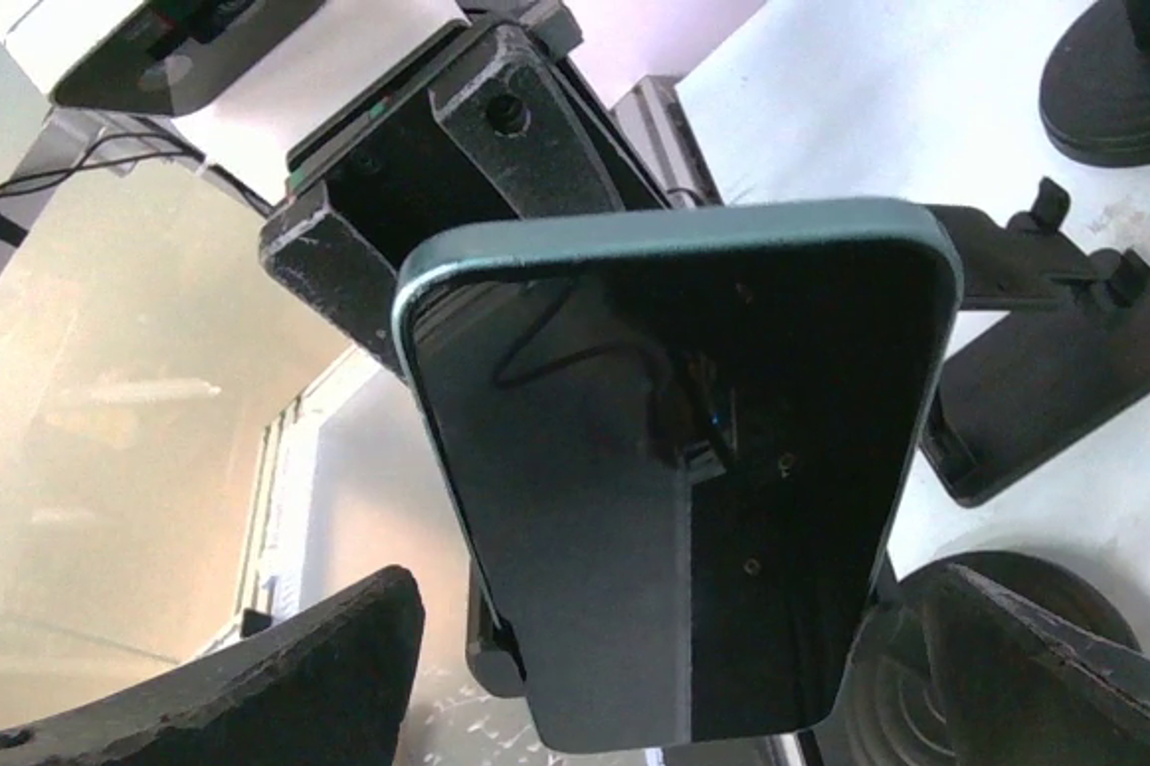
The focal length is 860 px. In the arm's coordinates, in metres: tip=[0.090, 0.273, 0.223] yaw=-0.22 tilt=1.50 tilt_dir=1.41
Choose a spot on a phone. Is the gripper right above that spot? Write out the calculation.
Phone: at (670, 365)
Going straight down, the gripper lands at: (670, 578)
Offset right in the image ~ 0.033 m
Offset up in the image ~ 0.003 m
Image right, in the arm's axes = (cos(yaw), sin(yaw)) = (cos(-0.22), sin(-0.22)) = (0.976, -0.218)
Image up, in the arm's axes = (-sin(yaw), cos(yaw)) = (0.218, 0.976)
Move = offset right * image right + offset up * image up = 0.033 * (0.976, -0.218) + 0.003 * (0.218, 0.976) = (0.033, -0.004) m
Goal = tip + move = (0.090, 0.273) + (0.033, -0.004) = (0.123, 0.269) m
Distance to move = sqrt(0.033**2 + (-0.004)**2) = 0.033 m
Lined up (within 0.02 m)? 0.033 >= 0.02, so no
